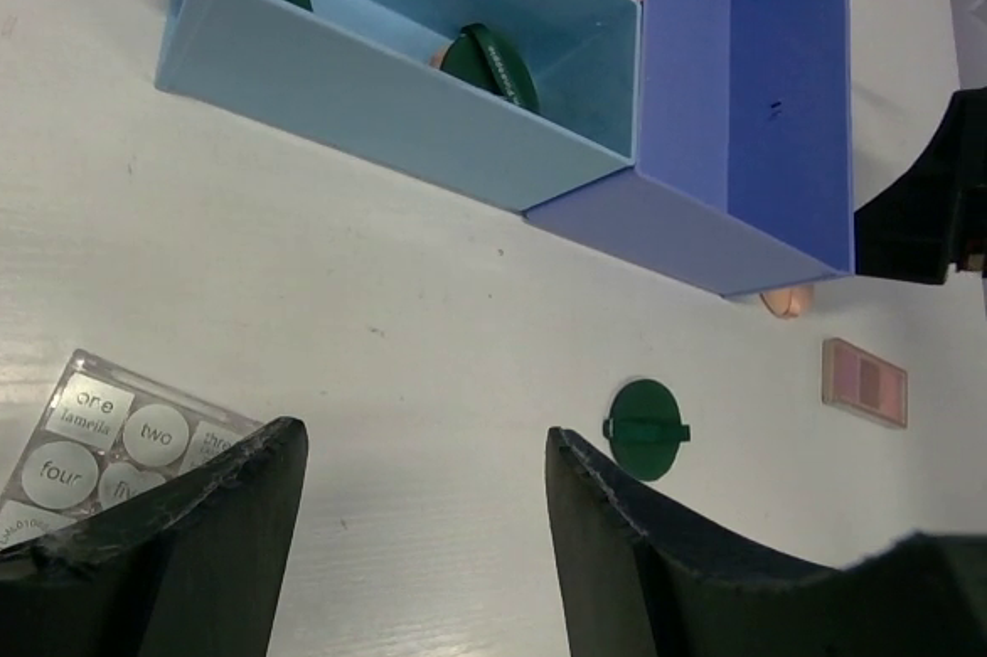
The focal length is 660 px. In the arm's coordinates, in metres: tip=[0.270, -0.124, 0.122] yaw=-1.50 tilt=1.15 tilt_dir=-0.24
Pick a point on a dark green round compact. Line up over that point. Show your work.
Dark green round compact: pixel (644, 427)
Spot straight below the gripper: (258, 452)
Offset right in the picture ≈ 0.199 m
Offset up in the picture ≈ 0.019 m
Picture right, in the arm's axes = (cos(yaw), sin(yaw)) = (cos(-1.50), sin(-1.50)) = (0.071, -0.997)
Picture up, in the arm's axes = (-sin(yaw), cos(yaw)) = (0.997, 0.071)
Move = offset right × picture right + offset up × picture up = 0.199 × (0.071, -0.997) + 0.019 × (0.997, 0.071) = (0.033, -0.197) m
New position = tip + move = (0.270, -0.124) + (0.033, -0.197) = (0.303, -0.321) m
Distance to move = √(0.033² + (-0.197)²) = 0.200 m
Already lined up (within 0.02 m)? 0.200 ≥ 0.02, so no
